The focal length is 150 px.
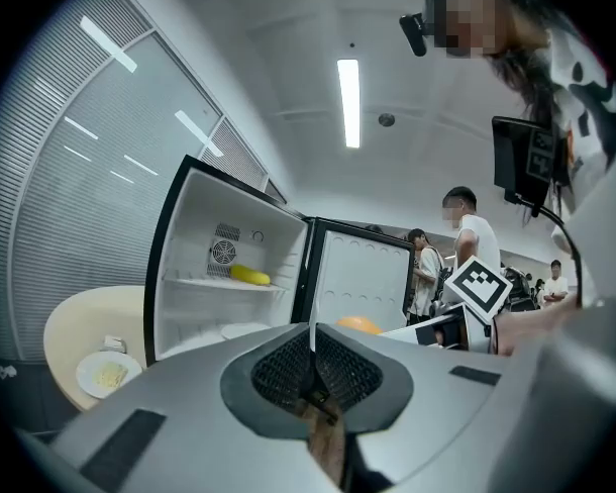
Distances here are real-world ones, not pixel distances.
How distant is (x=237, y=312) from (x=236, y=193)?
1.465 ft

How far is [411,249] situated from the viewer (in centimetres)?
52.5

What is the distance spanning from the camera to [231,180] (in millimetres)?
325

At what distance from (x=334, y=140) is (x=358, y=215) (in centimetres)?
151.7

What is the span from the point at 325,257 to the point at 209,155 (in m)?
1.569

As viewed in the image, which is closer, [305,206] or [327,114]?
[327,114]

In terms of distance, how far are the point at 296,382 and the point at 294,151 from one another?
3439 millimetres

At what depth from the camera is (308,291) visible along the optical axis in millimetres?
459

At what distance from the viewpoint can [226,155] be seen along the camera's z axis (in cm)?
143.3

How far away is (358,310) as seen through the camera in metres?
0.478

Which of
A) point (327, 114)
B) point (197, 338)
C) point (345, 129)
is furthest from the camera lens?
point (327, 114)

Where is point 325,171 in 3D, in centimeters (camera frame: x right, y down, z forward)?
(37.3, -161.5, 305.7)

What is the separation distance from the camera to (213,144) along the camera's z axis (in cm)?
123.2

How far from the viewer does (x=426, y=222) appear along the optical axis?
7.683 feet

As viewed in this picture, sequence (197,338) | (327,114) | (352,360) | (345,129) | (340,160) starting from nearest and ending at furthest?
(352,360) < (197,338) < (345,129) < (327,114) < (340,160)

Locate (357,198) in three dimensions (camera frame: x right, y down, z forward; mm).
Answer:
(958, -925, 2774)

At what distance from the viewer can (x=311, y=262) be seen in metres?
0.473

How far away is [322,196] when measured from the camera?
2.990 metres

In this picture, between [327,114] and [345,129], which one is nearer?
[345,129]

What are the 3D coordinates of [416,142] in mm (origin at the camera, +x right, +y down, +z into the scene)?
(1954, -1884, 2085)

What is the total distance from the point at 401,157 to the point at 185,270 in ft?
11.797

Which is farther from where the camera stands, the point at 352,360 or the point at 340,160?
the point at 340,160

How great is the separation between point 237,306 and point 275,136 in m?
2.668
